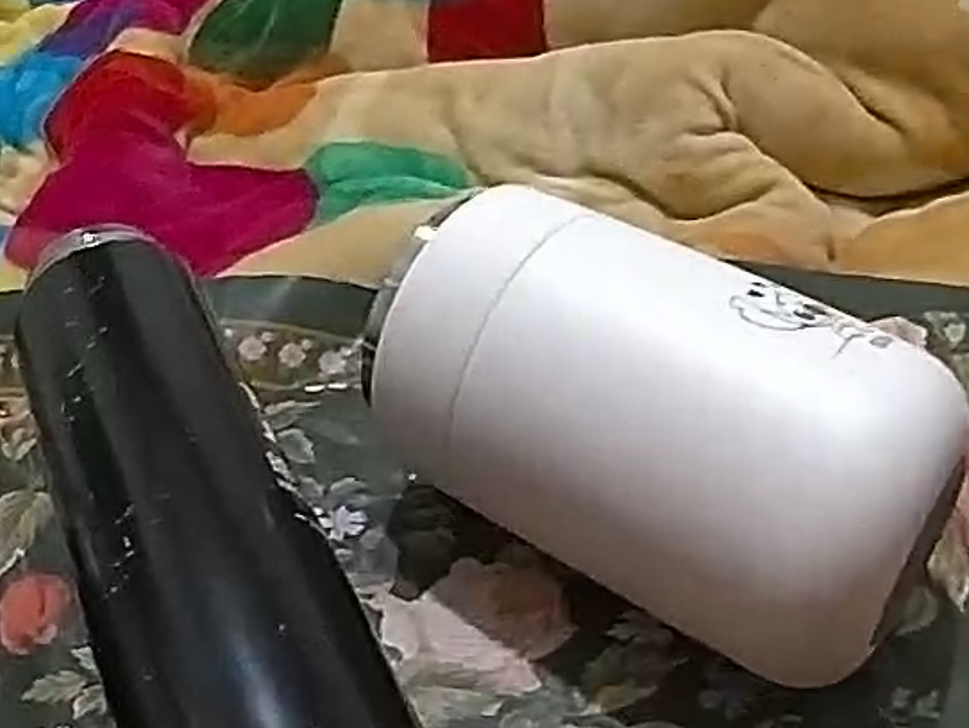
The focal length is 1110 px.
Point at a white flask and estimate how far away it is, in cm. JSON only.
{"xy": [682, 426], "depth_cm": 21.4}
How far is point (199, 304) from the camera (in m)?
0.301
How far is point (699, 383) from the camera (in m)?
0.214
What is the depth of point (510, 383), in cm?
23.8
